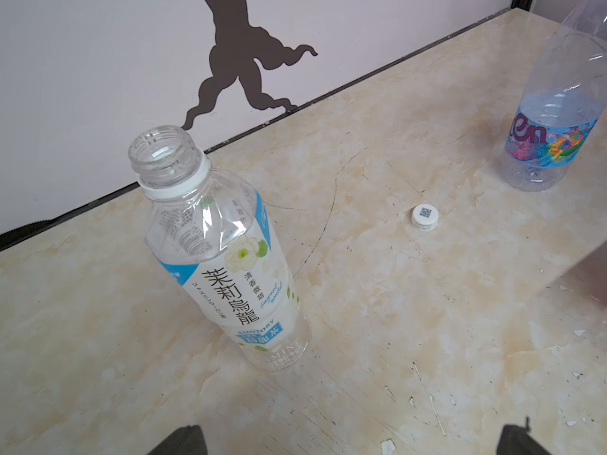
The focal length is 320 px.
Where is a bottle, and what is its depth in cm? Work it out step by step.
Position in the image: (212, 242)
Edges: (178, 282), (265, 207)
Size in pixels = √((265 − 178)² + (282 − 207)²) = 115 px
Physical size ≈ 5.7 cm
Depth = focal length × physical size ÷ size in pixels = 320 × 5.7 ÷ 115 = 15.9 cm
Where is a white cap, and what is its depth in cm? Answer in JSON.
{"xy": [425, 215], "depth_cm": 35.9}
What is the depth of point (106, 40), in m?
0.378
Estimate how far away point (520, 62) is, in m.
0.525
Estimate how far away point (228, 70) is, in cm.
46.7
